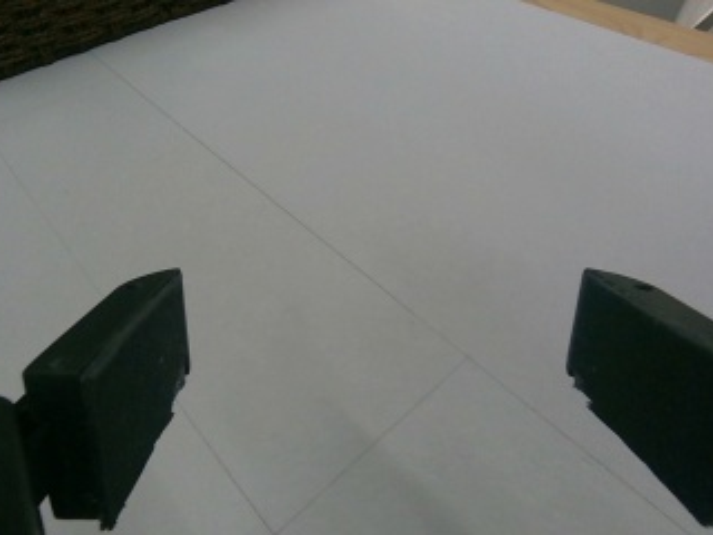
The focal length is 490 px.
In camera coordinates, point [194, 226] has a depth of 234 millimeters.
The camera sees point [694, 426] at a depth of 72 millimeters.
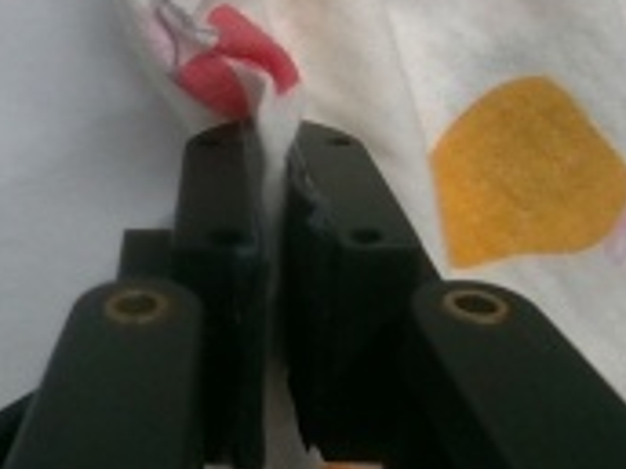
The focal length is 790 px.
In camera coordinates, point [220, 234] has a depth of 87 millimeters.
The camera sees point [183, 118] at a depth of 106 millimeters.
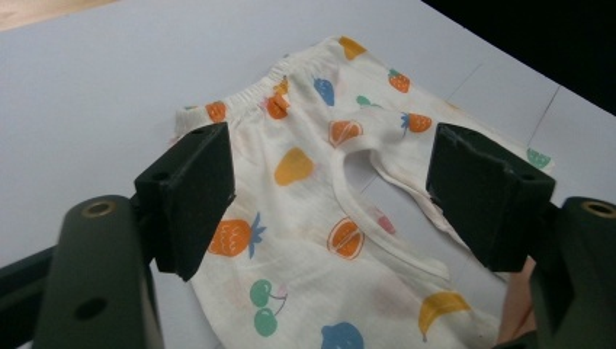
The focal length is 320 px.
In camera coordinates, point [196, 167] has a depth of 85 millimeters.
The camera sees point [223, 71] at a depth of 287 millimeters.
